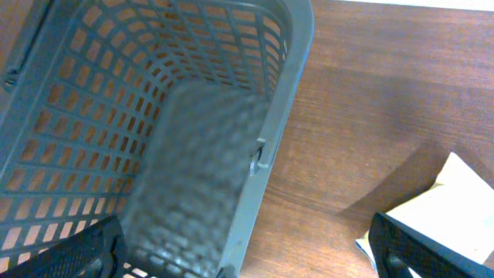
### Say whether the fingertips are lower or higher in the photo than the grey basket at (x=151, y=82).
lower

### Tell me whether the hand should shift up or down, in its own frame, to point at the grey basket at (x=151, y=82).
down

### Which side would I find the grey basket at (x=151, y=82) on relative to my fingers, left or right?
left

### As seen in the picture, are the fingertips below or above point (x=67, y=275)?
above

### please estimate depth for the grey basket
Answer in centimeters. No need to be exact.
45 centimetres

